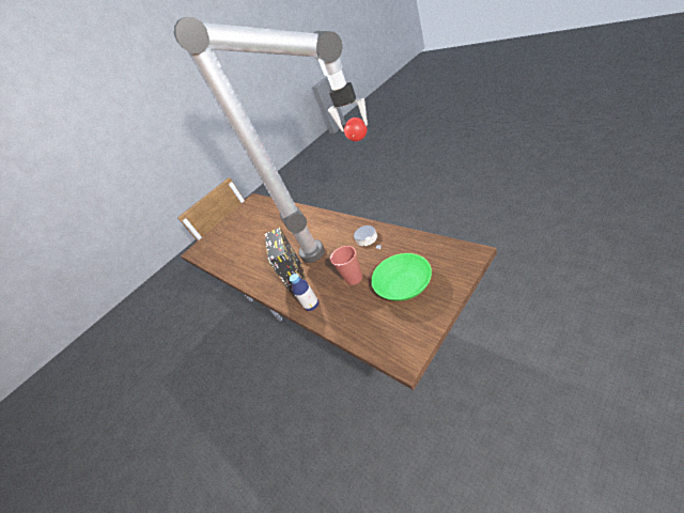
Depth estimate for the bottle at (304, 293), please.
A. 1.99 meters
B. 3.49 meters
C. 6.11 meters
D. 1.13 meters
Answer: D. 1.13 meters
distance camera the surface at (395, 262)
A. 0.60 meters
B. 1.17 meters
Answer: B. 1.17 meters
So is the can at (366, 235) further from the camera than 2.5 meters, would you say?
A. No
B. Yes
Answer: A. No
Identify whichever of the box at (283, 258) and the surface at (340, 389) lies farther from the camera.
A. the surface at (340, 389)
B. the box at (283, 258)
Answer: A. the surface at (340, 389)
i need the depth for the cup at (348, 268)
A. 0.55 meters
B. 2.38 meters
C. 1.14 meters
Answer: C. 1.14 meters
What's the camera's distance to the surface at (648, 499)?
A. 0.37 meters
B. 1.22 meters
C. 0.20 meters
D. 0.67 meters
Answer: B. 1.22 meters
